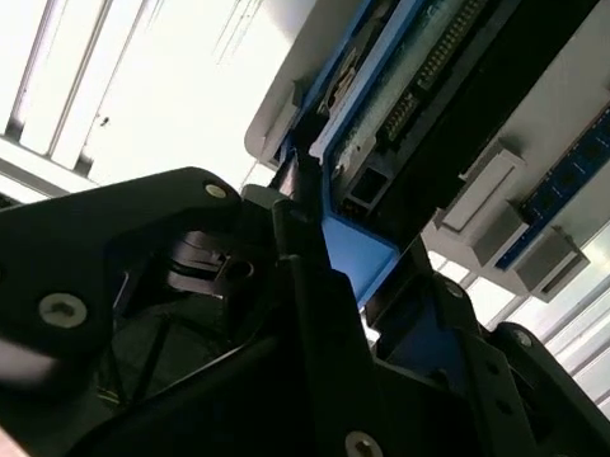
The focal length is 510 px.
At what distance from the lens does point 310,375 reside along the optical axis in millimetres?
70

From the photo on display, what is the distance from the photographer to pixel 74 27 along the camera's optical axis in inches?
10.00

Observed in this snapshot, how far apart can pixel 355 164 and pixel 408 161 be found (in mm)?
14

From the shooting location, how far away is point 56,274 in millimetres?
70

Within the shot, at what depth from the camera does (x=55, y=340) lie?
6.2 centimetres

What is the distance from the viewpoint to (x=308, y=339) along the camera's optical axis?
77 millimetres

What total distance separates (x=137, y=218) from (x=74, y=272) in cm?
1.9

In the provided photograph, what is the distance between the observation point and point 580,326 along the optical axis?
342 mm

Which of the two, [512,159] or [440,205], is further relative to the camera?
[512,159]

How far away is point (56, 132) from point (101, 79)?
0.140 ft

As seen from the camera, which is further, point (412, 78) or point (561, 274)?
point (561, 274)

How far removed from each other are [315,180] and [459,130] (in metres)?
0.040

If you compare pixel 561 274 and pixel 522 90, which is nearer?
pixel 522 90

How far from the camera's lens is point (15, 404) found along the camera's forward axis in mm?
61

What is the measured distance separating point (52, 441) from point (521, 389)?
0.090 metres

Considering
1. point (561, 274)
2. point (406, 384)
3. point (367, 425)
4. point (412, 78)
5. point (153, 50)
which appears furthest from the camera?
point (561, 274)

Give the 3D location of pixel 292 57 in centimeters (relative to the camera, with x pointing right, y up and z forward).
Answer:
(-0.6, 8.6, 25.5)

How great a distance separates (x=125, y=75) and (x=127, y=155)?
45mm

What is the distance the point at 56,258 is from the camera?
73mm

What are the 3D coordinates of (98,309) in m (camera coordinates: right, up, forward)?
(-0.028, -0.011, 0.068)

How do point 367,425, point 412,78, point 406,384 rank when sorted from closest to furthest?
point 367,425
point 406,384
point 412,78

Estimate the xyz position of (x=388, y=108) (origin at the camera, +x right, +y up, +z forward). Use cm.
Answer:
(2.0, 2.9, 12.0)

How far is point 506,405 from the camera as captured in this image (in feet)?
0.279
